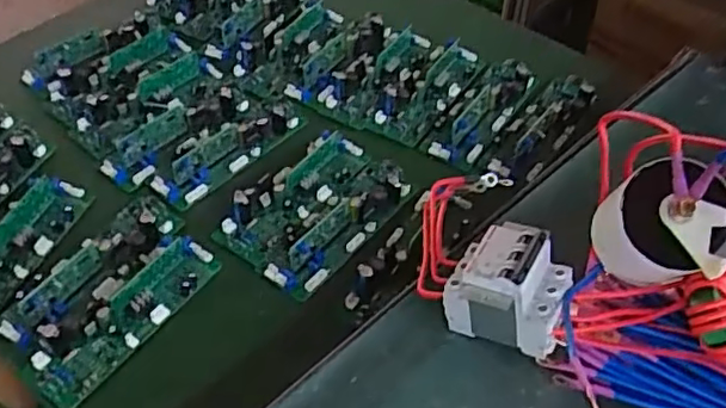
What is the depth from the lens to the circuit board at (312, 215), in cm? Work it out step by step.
Opposite edges: (265, 279), (393, 163)
Physical size parallel to the image plane ≈ 16.6 cm
Size in pixels = √((393 − 265)² + (279 − 163)²) = 173 px
Focal length ≈ 720 px
Distance from the camera = focal length × physical size / size in pixels = 720 × 16.6 / 173 = 69.1 cm
